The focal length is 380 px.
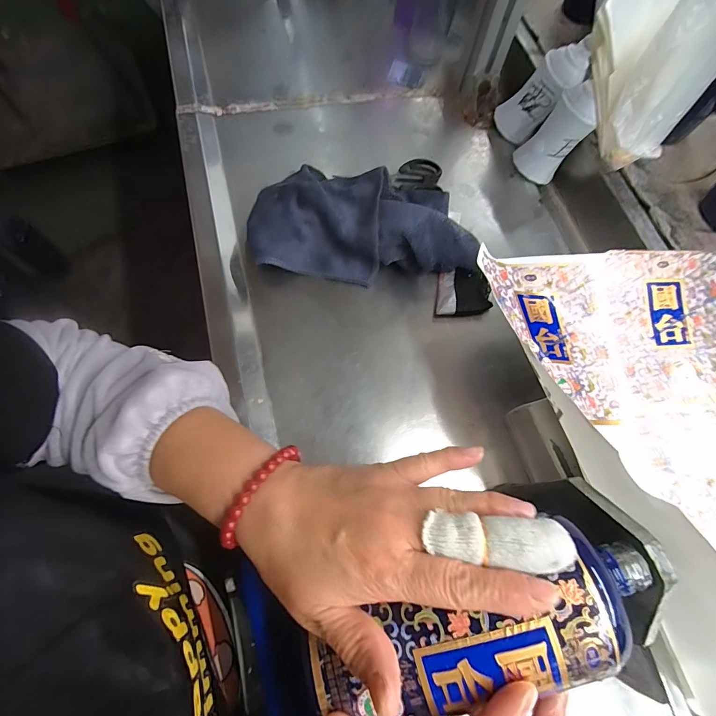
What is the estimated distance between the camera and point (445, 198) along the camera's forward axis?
16.45 inches

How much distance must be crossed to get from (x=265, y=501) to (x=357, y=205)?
0.308 m

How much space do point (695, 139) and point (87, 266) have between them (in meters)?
1.407

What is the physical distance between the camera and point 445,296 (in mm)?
403

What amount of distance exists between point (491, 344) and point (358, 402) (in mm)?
173

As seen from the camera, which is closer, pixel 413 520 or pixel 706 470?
pixel 413 520

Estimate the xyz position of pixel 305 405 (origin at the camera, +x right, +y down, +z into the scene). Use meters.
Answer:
(-0.048, 0.044, 0.349)

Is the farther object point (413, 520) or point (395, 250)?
point (395, 250)

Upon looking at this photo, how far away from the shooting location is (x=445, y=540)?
189mm

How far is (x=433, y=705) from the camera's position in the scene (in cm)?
18.3

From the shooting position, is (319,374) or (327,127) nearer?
(319,374)

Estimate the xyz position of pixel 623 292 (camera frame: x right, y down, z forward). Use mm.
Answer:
(249, -62, 354)

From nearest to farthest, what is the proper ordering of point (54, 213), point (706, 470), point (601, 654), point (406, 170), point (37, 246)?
point (601, 654) < point (706, 470) < point (406, 170) < point (37, 246) < point (54, 213)

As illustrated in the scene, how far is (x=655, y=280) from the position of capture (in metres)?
0.363

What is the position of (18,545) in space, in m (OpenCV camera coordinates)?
(-0.156, 0.086, 0.173)

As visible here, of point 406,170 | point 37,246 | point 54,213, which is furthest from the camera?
point 54,213

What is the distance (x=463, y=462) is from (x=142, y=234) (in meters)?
1.219

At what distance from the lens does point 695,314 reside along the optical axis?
0.366 m

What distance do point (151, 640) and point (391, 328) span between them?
295 mm

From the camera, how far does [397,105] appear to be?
0.525m

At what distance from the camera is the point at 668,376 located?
0.344 metres

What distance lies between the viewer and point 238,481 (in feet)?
0.704

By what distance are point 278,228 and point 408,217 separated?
5.17 inches
